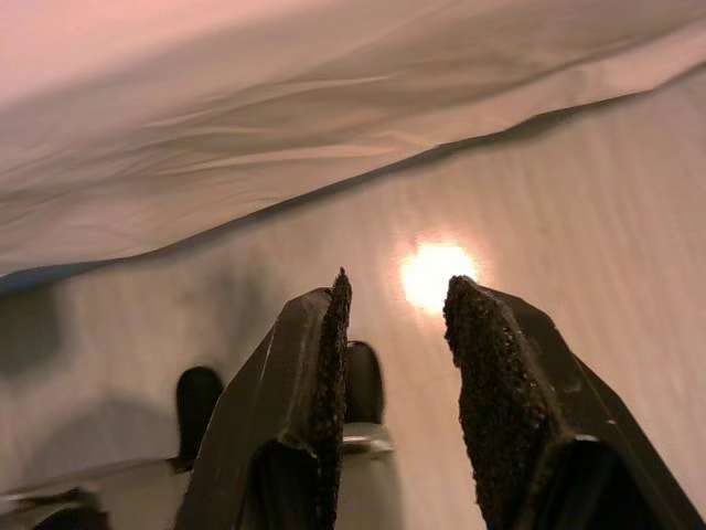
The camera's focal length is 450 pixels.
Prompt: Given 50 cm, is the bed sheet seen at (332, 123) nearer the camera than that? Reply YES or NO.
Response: YES.

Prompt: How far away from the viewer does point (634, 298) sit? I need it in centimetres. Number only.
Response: 64.4

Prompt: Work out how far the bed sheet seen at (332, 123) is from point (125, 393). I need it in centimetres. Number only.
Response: 54.3

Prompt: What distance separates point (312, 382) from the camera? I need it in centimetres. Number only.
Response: 6.9

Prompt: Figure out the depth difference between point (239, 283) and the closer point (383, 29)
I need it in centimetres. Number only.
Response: 39.6

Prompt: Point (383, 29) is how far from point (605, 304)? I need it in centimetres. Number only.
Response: 56.1

